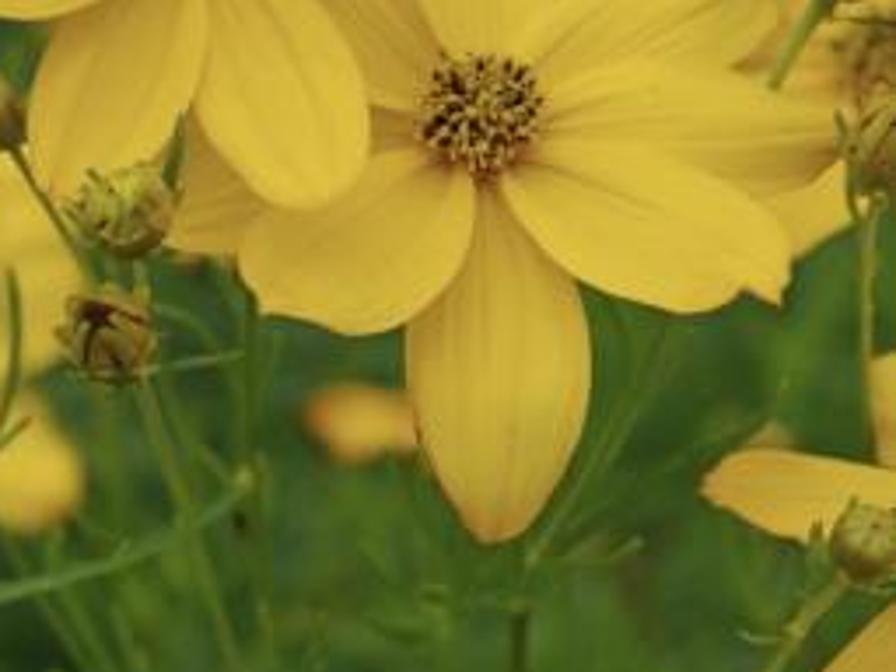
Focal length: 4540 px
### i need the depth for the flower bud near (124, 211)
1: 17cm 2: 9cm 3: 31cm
3

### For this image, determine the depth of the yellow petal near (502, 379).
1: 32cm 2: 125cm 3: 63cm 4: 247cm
1

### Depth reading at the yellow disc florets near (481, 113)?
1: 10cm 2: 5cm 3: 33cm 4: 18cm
3

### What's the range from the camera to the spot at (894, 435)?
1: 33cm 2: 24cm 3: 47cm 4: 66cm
1

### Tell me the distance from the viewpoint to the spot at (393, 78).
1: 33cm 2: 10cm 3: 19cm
1

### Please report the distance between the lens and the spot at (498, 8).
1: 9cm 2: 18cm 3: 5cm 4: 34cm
4

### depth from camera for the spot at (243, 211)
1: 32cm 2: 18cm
1

